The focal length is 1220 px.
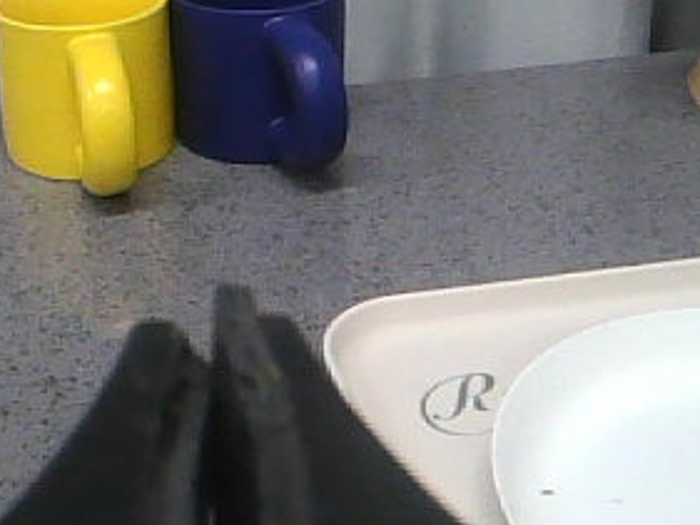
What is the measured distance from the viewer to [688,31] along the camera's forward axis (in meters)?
0.745

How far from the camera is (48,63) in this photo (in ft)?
1.810

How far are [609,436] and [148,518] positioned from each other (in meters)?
0.356

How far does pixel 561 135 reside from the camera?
63.0 centimetres

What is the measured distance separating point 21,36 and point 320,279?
185mm

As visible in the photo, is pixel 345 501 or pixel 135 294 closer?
pixel 345 501

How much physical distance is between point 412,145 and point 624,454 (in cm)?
24.5

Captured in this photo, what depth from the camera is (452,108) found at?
0.663 meters

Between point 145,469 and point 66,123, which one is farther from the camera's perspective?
point 66,123

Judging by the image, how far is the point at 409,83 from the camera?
2.278ft

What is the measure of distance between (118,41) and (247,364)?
0.466 metres

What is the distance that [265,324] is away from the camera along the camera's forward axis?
117 millimetres

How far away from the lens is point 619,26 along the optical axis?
0.713 m

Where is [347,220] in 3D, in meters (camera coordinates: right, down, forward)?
(-0.001, -0.019, 0.553)

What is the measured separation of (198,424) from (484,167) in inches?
19.87

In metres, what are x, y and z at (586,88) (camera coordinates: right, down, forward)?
(0.129, -0.096, 0.684)

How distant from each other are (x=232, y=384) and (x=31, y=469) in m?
0.318

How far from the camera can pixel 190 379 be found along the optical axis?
0.107 meters

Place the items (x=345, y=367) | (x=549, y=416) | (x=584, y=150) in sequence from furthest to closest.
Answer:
(x=584, y=150) > (x=345, y=367) > (x=549, y=416)

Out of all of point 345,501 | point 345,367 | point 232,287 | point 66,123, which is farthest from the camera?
point 66,123

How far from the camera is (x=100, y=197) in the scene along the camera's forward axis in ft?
1.872

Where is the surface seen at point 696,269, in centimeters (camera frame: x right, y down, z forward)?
(13.3, 0.2, 49.9)

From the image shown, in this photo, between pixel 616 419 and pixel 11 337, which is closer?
pixel 616 419
